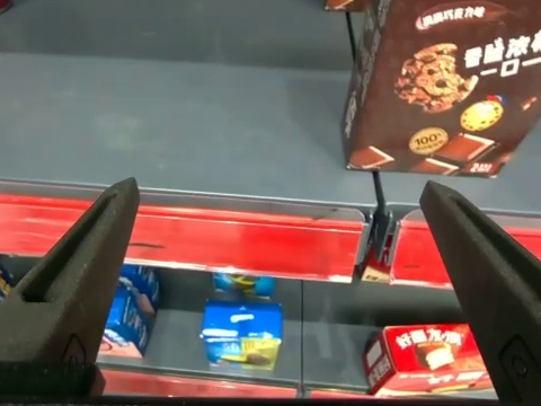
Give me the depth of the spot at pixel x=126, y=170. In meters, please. 0.224 meters, roughly.
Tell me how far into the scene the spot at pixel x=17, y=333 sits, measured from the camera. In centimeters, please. 6.6 centimeters, roughly.
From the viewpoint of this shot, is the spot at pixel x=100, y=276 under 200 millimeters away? Yes
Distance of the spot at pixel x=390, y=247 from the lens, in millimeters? 223 millimeters from the camera.
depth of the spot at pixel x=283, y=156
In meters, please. Close to 0.237 meters.
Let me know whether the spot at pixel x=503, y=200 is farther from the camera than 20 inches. No
